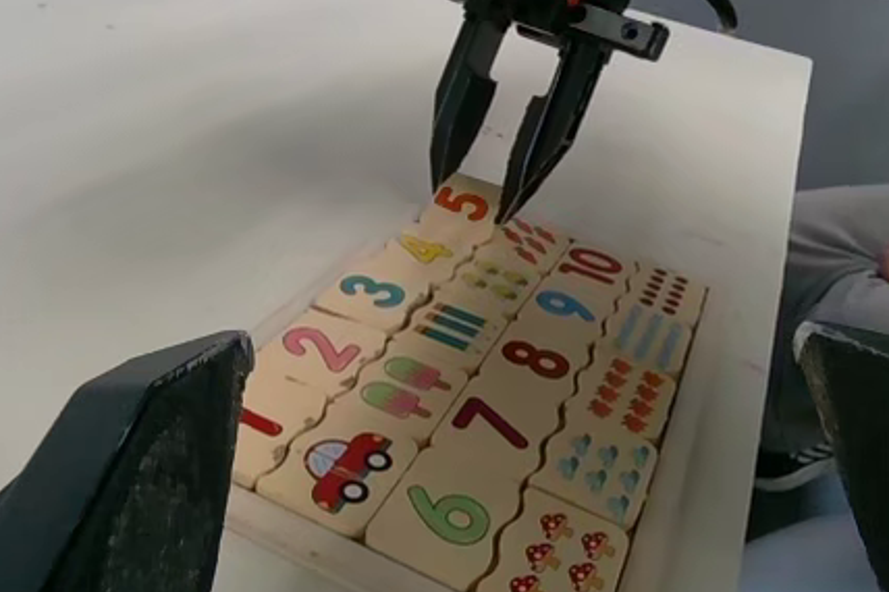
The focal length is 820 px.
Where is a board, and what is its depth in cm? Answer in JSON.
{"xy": [485, 476], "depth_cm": 21.0}
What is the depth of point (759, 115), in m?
0.564
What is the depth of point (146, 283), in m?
0.256
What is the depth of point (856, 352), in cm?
9.2
